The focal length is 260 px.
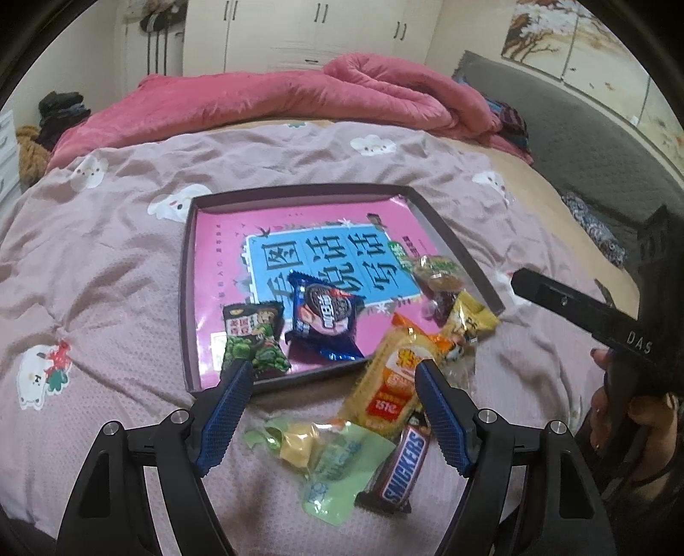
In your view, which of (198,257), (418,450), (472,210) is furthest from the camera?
(472,210)

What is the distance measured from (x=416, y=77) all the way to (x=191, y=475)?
1087mm

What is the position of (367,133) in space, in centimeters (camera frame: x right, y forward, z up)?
(6.2, 47.0, 32.7)

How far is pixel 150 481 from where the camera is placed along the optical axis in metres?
0.114

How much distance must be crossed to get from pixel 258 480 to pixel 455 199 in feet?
1.453

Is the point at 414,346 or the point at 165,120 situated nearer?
the point at 414,346

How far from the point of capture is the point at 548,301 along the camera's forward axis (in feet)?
0.394

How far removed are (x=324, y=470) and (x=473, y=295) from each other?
0.242m

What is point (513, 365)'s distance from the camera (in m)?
0.228

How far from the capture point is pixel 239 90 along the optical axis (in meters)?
0.490

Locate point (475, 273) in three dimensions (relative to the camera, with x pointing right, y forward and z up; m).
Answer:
(0.161, 0.275, 0.022)

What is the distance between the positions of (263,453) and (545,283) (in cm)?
21.2

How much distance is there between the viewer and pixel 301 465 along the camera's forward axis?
0.140 meters

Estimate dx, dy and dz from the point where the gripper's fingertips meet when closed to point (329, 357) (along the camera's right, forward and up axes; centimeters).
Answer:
(-0.5, 6.7, -1.5)

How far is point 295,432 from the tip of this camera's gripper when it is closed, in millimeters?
64

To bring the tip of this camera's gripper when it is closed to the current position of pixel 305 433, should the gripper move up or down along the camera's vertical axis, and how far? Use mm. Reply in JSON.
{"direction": "down", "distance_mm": 55}

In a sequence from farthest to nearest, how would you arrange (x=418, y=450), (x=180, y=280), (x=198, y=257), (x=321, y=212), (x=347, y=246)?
1. (x=321, y=212)
2. (x=347, y=246)
3. (x=198, y=257)
4. (x=180, y=280)
5. (x=418, y=450)

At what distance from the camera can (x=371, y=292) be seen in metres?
0.256

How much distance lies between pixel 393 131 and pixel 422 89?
0.505 m

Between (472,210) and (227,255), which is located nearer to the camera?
(227,255)

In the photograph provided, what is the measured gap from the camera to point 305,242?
0.928 feet

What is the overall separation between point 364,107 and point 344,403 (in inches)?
29.58

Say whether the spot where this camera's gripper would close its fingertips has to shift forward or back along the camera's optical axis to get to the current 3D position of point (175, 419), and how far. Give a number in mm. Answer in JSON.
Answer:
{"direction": "back", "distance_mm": 63}

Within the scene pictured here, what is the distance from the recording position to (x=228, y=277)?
0.776 ft

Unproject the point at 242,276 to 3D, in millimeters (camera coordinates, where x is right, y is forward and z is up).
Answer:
(-90, 241, 16)

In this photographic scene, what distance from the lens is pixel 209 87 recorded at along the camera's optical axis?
49.9 centimetres

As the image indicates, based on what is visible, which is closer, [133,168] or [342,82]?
[133,168]
